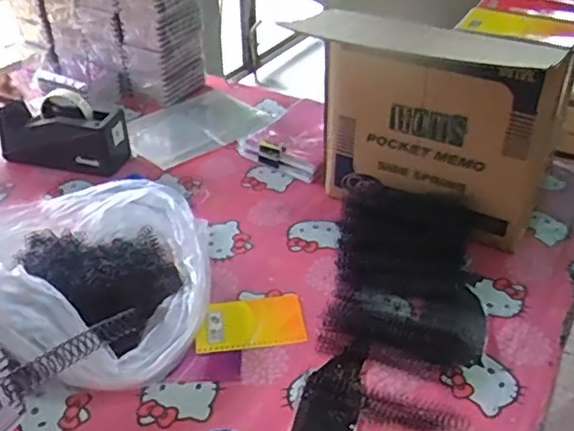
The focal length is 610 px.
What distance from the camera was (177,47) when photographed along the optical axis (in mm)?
1191

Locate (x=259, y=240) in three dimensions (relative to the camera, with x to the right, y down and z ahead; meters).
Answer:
(-0.040, 0.036, 0.888)

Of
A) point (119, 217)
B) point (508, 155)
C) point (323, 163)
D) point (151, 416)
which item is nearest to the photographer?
point (151, 416)

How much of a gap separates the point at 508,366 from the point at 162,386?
39.0 cm

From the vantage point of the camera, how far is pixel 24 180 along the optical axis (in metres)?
1.02

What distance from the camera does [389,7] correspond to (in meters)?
1.04

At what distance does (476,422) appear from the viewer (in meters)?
0.63

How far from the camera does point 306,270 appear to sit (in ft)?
2.72

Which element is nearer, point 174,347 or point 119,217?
point 174,347

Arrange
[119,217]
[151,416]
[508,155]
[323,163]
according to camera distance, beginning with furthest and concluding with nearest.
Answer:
[323,163] → [119,217] → [508,155] → [151,416]

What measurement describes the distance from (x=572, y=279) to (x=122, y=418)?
58.7 cm

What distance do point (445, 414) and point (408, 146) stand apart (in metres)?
0.37

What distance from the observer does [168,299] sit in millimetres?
728

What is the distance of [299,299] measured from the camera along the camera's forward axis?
783 mm

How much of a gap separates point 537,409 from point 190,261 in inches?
16.84

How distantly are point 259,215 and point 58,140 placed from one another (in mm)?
355

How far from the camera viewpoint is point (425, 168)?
2.761 feet

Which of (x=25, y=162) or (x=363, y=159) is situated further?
(x=25, y=162)

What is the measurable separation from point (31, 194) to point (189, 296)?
443mm

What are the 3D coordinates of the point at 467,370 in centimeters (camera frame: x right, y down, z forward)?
(20.5, 17.6, 68.8)

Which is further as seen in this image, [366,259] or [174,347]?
[366,259]

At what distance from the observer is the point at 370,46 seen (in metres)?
0.79

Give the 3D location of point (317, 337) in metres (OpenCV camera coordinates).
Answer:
(0.036, 0.145, 0.727)
